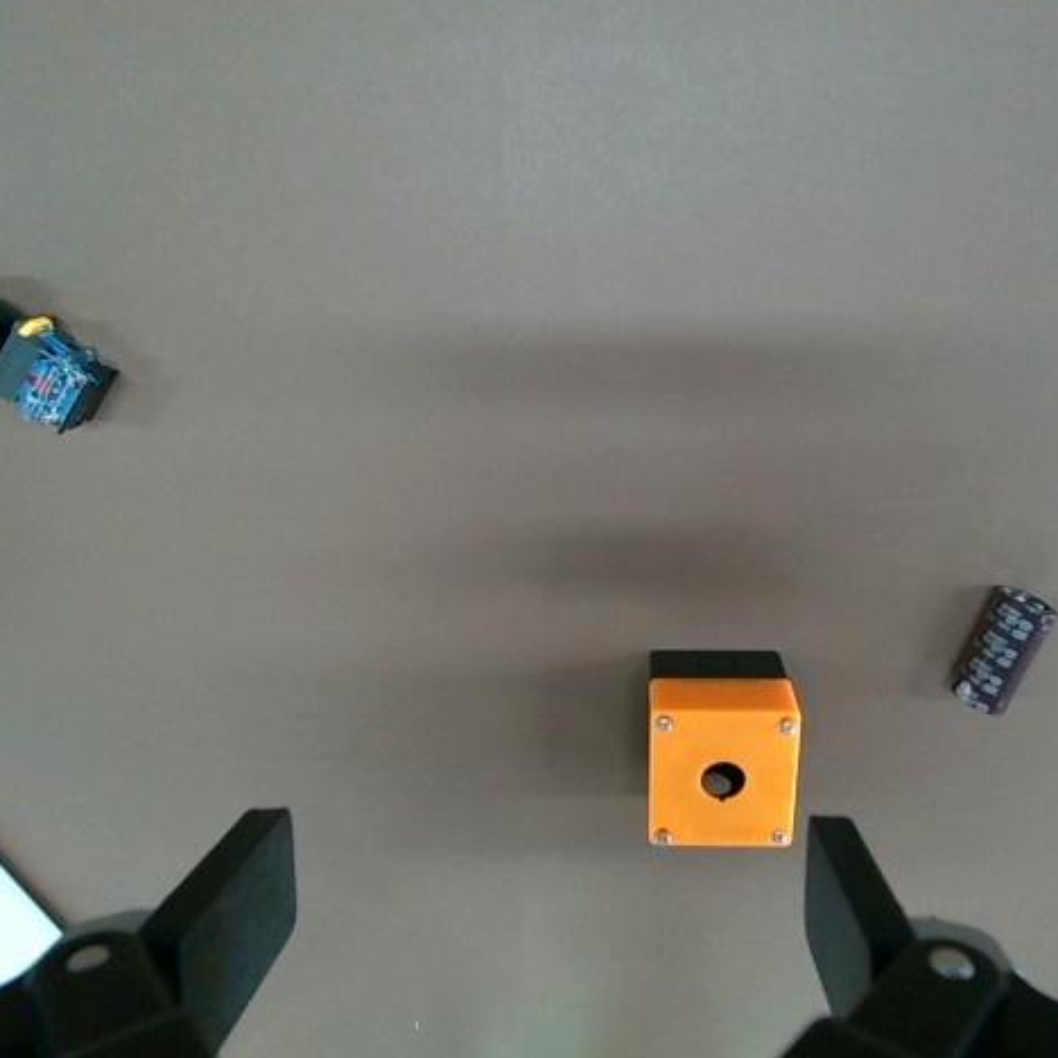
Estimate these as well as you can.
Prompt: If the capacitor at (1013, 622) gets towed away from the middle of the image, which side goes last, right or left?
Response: left

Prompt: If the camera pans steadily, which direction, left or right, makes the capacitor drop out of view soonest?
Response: left

